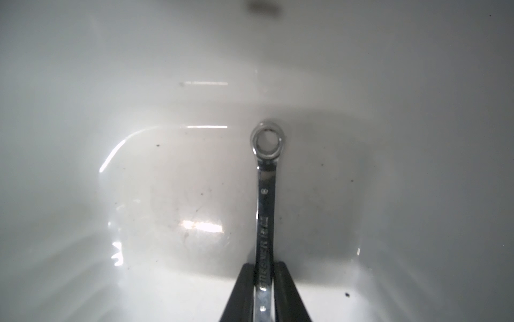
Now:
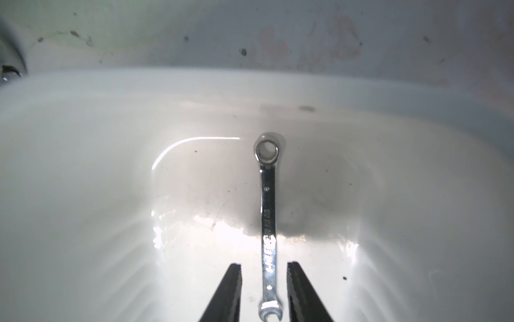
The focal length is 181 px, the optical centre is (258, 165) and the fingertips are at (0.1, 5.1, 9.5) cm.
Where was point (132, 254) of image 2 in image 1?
[86, 275]
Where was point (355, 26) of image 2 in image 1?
out of view
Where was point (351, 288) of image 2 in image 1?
[356, 306]
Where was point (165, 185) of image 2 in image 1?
[123, 189]
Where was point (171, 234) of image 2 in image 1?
[134, 249]
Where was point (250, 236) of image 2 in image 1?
[231, 247]
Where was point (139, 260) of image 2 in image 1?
[96, 282]
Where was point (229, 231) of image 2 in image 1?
[205, 243]
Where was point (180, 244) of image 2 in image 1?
[147, 260]
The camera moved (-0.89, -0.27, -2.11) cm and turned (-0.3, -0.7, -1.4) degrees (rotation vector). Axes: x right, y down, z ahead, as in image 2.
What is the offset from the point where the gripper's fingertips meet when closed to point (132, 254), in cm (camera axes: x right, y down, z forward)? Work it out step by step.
Match in image 1: (86, 275)
Lens distortion: small
Corrected for the turn = (86, 275) rotated by (0.3, 0.7, 1.4) degrees = (88, 268)
Parallax in x = 88 − 132 = -44 px
Pixels from centre = 88 − 258 = -170 px
Depth = (focal length × move right − pixels from centre × move ahead) ÷ parallax = (181 × (-0.89) − (-170) × (-2.11)) ÷ (-44) = (-161.09 − 358.7) ÷ (-44) = -519.79 ÷ (-44) = 11.8 cm
Right of the camera ≈ -8.2 cm
Down from the camera ≈ 5.4 cm
From the fingertips = (right, down, depth) − fingertips = (-8.2, 5.4, 11.8) − (0.1, 5.1, 9.5) = (-8.3, 0.3, 2.3) cm
Between the fingers? no
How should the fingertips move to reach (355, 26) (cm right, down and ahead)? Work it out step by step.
Match in image 1: out of view, so can't triangulate
Depth ≈ 8.8 cm
Right of the camera ≈ 4.7 cm
Down from the camera ≈ -6.3 cm
From the fingertips = (right, down, depth) − fingertips = (4.7, -6.3, 8.8) − (0.1, 5.1, 9.5) = (4.6, -11.4, -0.7) cm
Between the fingers? no
